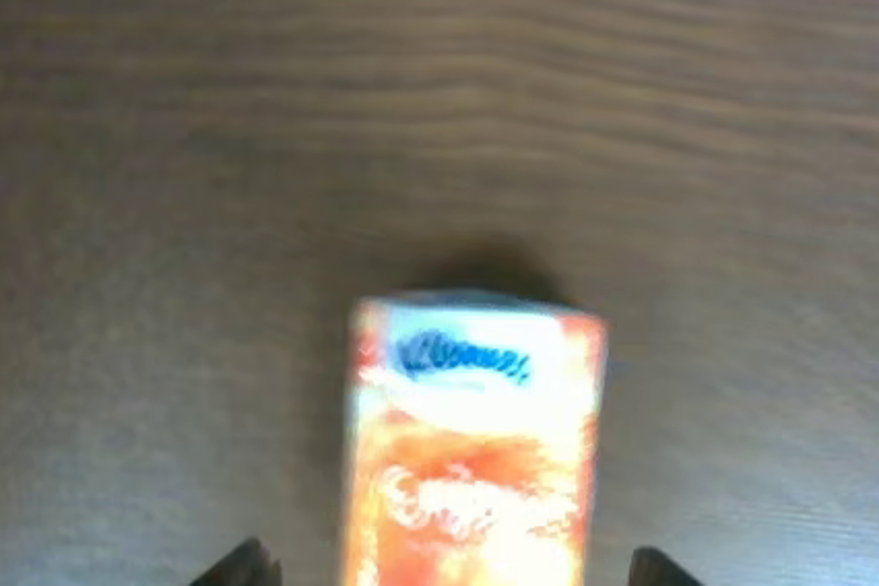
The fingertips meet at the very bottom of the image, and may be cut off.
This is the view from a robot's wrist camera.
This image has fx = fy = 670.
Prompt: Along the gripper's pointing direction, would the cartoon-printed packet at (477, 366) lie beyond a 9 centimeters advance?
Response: No.

